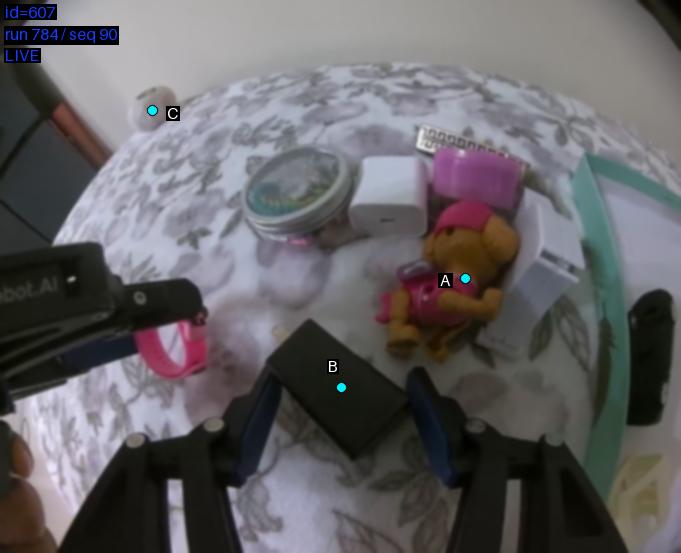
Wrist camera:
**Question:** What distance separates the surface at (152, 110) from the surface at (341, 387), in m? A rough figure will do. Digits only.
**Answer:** 0.62

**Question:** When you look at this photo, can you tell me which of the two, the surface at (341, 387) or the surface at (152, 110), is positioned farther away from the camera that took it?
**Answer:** surface at (152, 110)

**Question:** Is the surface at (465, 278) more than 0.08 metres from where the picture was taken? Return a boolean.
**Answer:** True

